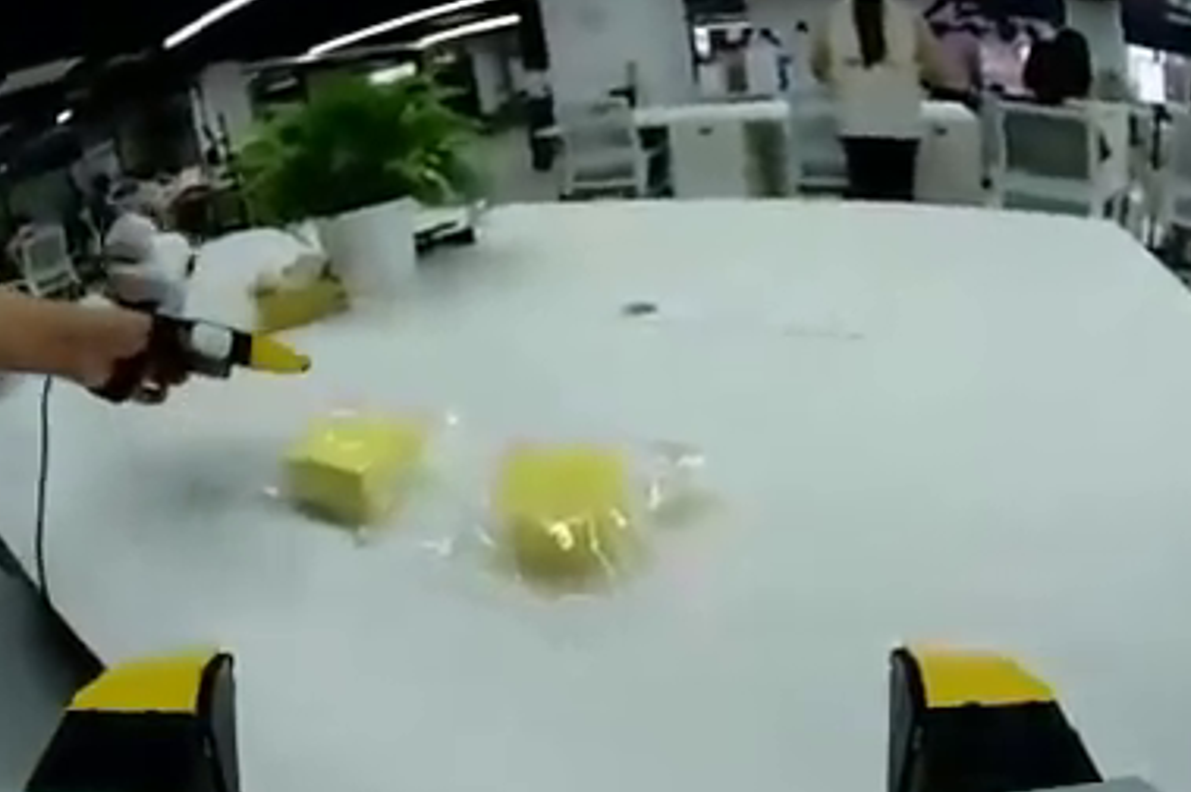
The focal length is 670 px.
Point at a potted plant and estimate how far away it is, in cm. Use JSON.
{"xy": [359, 152], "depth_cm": 84.8}
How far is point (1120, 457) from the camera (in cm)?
33.6
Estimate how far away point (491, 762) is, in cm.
25.1
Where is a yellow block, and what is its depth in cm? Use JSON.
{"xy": [353, 460], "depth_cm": 43.0}
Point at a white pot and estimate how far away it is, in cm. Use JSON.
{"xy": [369, 246], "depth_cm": 90.6}
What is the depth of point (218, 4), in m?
4.600
